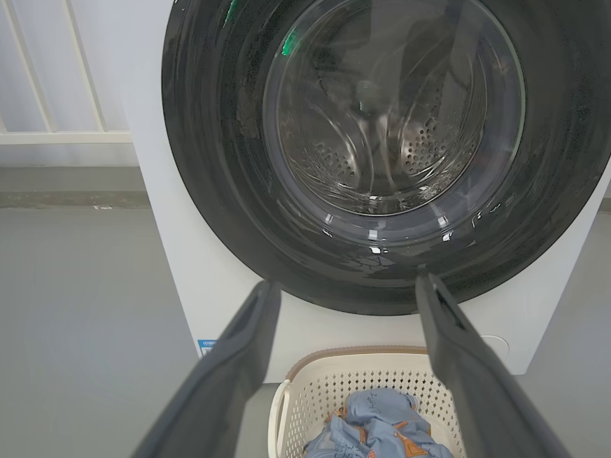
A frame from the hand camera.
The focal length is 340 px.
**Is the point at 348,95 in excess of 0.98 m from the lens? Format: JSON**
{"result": false}

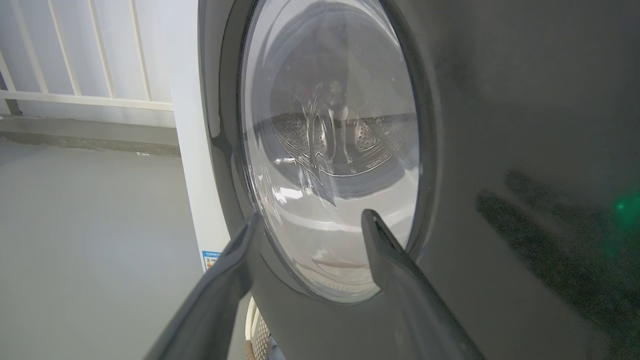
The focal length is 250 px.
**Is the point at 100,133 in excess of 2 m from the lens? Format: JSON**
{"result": false}

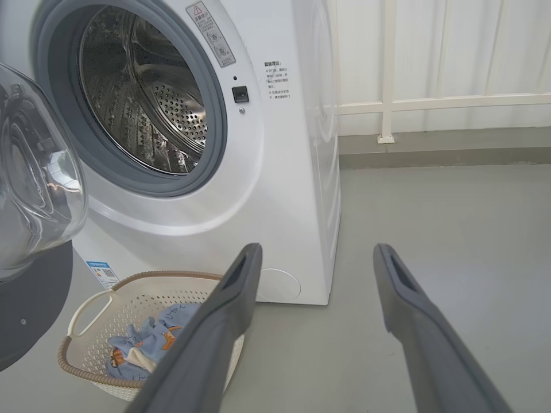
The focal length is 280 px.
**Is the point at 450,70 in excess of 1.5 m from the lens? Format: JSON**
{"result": false}

